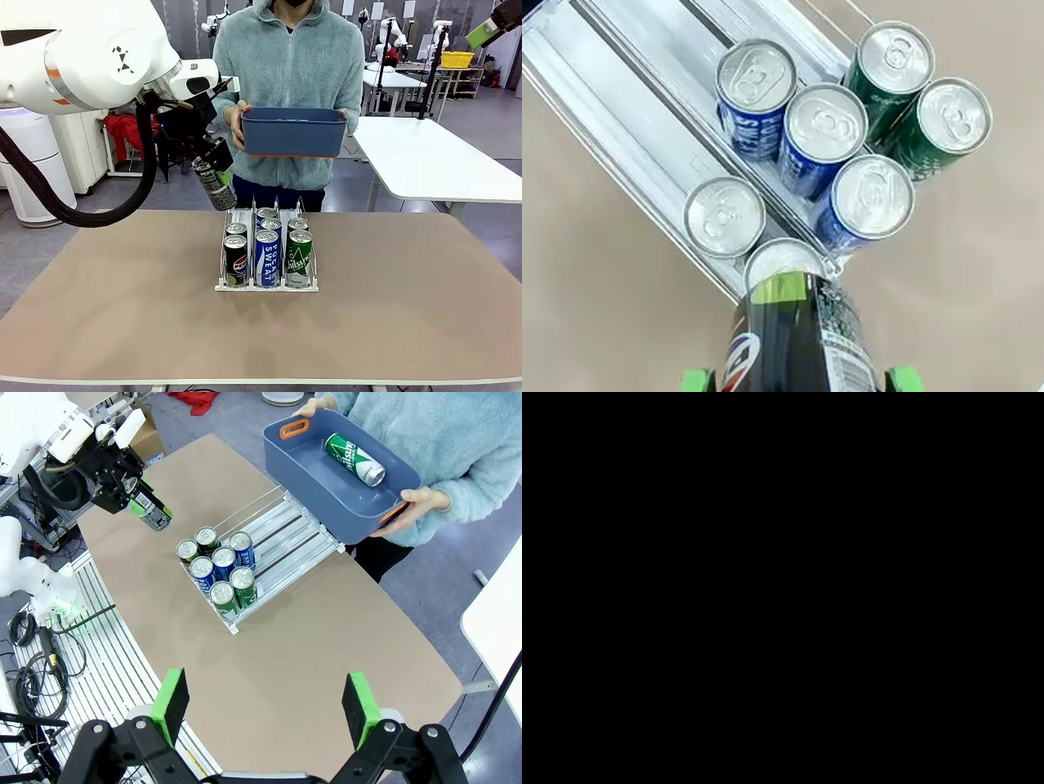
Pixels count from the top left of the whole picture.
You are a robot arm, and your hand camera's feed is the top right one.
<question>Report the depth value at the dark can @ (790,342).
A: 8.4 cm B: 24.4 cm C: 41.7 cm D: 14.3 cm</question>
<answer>D</answer>
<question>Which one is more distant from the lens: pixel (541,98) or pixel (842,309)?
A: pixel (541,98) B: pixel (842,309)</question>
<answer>A</answer>
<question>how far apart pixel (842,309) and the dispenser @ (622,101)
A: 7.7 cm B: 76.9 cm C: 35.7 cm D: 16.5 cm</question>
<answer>C</answer>
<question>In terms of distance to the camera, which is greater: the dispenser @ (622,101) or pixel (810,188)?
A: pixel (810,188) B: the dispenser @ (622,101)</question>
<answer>B</answer>
